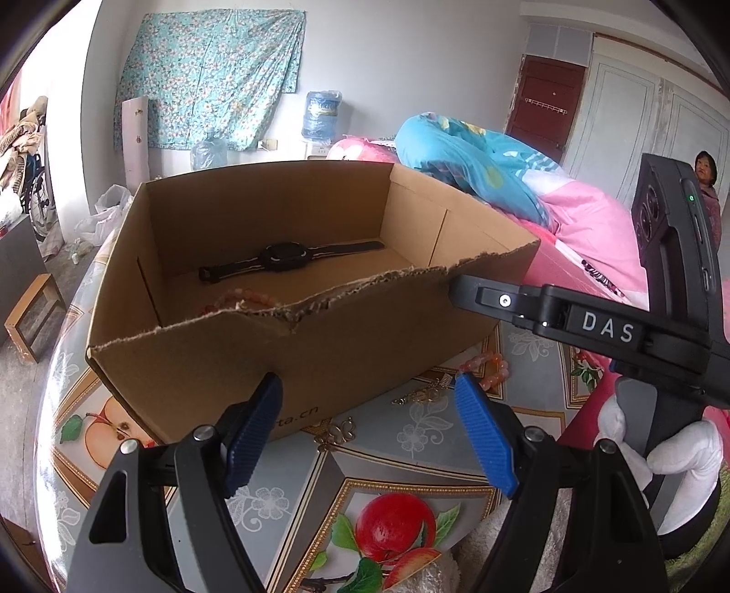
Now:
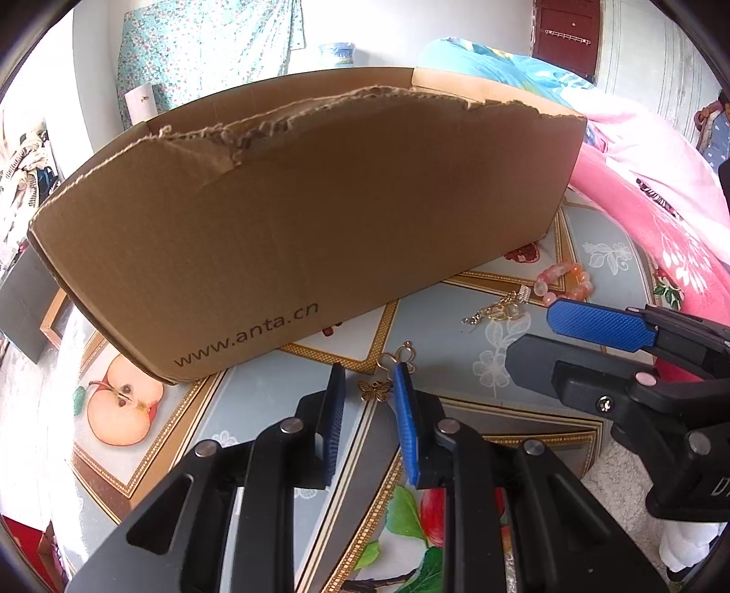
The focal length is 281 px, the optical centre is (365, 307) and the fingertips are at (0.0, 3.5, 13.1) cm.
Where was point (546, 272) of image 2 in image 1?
[468, 362]
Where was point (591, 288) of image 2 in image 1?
[506, 375]
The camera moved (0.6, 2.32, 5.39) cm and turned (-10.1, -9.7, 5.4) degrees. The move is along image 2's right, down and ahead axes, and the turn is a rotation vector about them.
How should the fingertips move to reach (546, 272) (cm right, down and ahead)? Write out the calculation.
In image 1: (468, 362)
Lens distortion: too large to triangulate
Depth by eye ≈ 16.4 cm
Right of the camera ≈ 12.5 cm
Down from the camera ≈ -2.5 cm
From the fingertips = (right, down, depth) − fingertips = (12.5, -2.5, 16.4) − (0.0, 3.5, 13.1) = (12.5, -6.0, 3.3) cm
Would the fingertips close on that exact spot? no
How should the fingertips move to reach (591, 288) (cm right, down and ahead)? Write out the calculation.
In image 1: (506, 375)
Lens distortion: too large to triangulate
Depth by eye ≈ 15.6 cm
Right of the camera ≈ 16.5 cm
Down from the camera ≈ -1.4 cm
From the fingertips = (right, down, depth) − fingertips = (16.5, -1.4, 15.6) − (0.0, 3.5, 13.1) = (16.5, -4.9, 2.5) cm
Would the fingertips close on that exact spot? no
